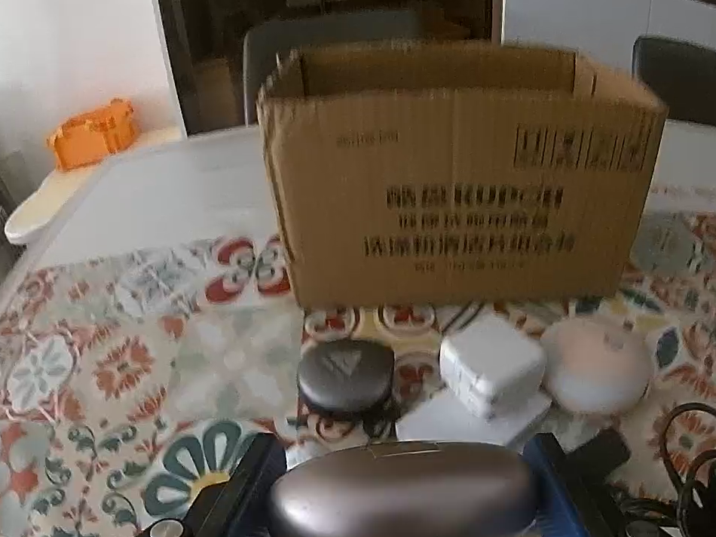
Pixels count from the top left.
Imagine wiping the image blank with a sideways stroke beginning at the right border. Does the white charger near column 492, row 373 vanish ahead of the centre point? yes
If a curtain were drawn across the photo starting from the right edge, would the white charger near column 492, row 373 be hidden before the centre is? yes
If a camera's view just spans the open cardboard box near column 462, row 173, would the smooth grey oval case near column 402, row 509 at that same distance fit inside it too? yes
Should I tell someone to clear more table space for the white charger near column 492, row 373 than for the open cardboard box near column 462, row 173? no
